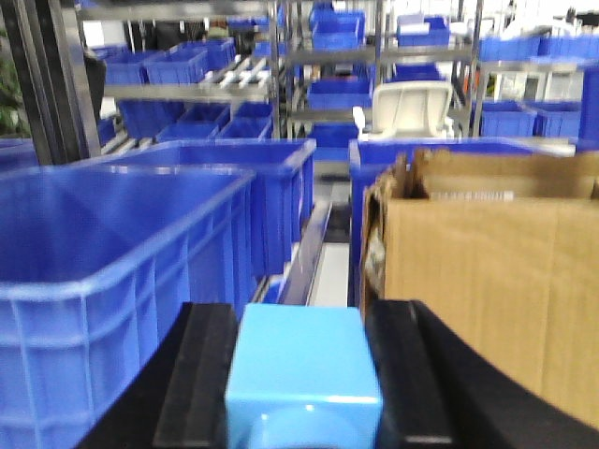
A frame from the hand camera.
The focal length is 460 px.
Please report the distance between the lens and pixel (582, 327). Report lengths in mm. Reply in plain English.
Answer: Pixel (582, 327) sits 305 mm from the camera.
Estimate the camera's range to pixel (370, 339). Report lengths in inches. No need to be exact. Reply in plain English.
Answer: In camera coordinates, pixel (370, 339) has a depth of 4 in.
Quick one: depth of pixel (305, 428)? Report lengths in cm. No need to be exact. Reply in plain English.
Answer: From the lens, pixel (305, 428) is about 8 cm away.
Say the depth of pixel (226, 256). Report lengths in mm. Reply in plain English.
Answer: The range from the camera to pixel (226, 256) is 510 mm.
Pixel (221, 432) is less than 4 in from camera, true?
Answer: Yes.
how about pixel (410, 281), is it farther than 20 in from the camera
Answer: No.
